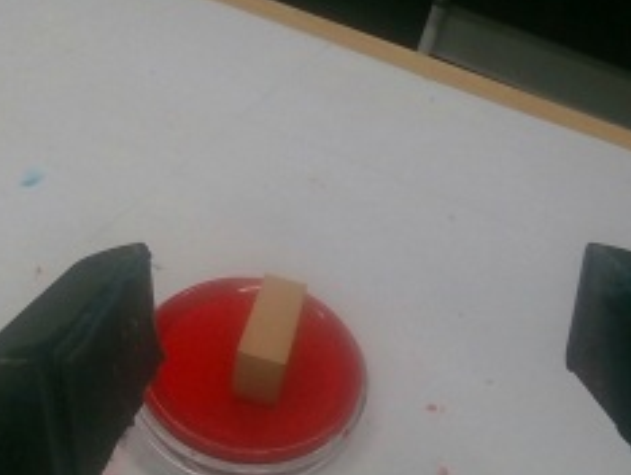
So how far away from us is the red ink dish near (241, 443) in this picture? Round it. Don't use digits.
seven inches
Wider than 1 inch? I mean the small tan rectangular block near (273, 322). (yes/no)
no
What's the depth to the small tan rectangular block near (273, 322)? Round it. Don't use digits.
seven inches
